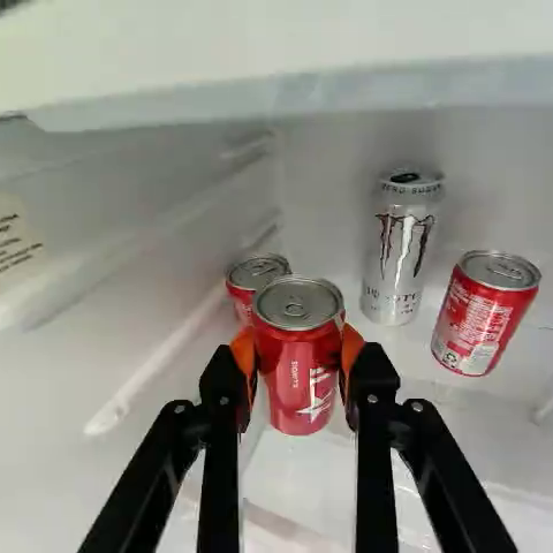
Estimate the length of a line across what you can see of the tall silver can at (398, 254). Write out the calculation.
Physical size ≈ 15.8 cm
Opposite edges: (386, 325), (413, 170)
Size in the image = √((413 − 386)² + (325 − 170)²) = 157 px
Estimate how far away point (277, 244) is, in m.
0.34
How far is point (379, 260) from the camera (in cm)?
26.6
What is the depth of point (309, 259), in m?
0.36
